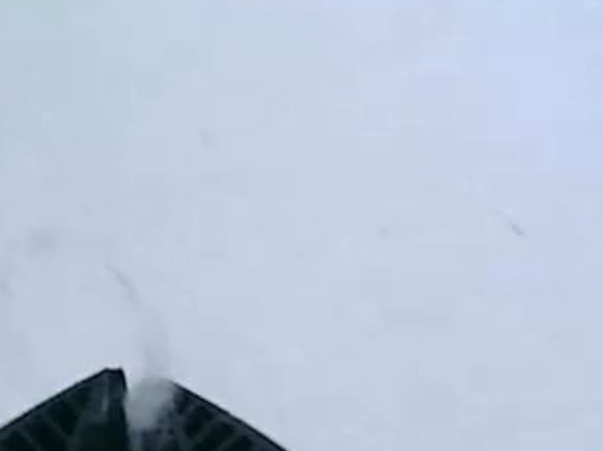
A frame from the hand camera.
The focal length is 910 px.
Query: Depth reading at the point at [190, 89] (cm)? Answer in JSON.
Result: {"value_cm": 35.5}
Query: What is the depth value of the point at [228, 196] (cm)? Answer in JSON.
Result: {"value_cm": 32.0}
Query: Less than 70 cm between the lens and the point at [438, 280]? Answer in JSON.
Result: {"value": true}
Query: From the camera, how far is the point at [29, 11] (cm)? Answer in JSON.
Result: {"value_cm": 38.1}
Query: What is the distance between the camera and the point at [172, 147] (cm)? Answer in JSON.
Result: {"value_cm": 33.4}
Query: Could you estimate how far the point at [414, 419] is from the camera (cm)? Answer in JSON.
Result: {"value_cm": 26.9}
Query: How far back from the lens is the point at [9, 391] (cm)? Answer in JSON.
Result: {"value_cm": 26.5}
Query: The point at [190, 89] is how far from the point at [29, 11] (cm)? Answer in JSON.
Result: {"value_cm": 8.6}
